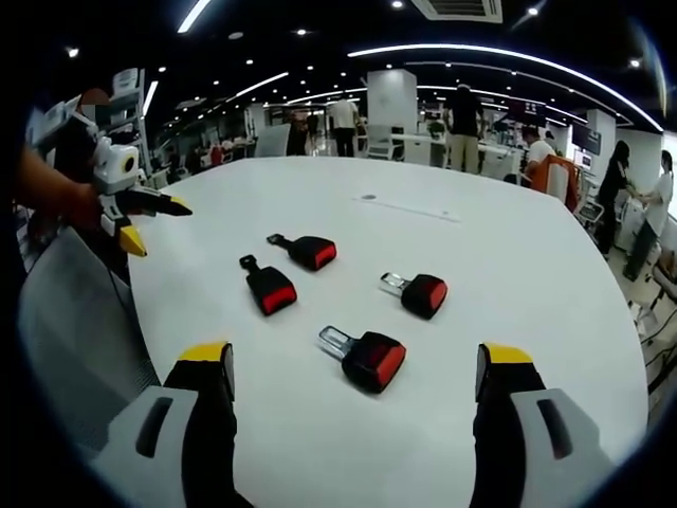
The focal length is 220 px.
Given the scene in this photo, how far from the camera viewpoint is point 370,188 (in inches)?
27.73

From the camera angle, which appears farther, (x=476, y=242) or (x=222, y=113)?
(x=222, y=113)

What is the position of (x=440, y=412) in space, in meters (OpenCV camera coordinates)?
(0.085, 0.146, 0.147)

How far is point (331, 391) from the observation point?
17.8 centimetres

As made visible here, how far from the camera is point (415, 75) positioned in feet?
15.37

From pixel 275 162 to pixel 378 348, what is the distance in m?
1.43

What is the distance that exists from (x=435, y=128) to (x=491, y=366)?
3.94 meters

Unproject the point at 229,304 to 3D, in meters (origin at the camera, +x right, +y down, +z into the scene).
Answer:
(-0.165, 0.079, 0.281)

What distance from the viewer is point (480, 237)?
40.8cm

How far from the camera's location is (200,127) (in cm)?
483.7

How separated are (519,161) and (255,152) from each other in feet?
10.75

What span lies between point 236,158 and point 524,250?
5611 millimetres

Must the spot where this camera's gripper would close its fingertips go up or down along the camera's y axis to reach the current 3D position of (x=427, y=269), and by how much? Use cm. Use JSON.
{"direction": "up", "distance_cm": 3.0}

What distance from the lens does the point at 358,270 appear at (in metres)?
0.34

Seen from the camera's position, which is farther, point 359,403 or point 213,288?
point 213,288

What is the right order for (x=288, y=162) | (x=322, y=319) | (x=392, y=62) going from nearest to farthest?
(x=322, y=319), (x=288, y=162), (x=392, y=62)

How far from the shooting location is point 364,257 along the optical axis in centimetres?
36.7

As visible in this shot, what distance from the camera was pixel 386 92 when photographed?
4.73 m

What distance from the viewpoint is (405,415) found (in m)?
0.15

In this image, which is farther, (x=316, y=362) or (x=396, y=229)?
(x=396, y=229)

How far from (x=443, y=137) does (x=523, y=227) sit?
327.0cm

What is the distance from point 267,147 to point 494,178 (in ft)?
9.32

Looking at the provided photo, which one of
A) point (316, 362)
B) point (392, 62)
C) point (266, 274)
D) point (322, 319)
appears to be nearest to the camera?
point (316, 362)

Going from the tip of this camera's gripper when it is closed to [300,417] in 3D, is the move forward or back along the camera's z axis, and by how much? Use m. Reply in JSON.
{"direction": "forward", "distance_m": 0.028}

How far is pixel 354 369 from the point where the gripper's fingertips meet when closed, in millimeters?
70

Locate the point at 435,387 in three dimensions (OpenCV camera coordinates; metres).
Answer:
(0.085, 0.132, 0.170)

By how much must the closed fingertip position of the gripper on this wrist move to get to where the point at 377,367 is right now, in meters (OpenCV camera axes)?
(0.023, 0.040, 0.046)
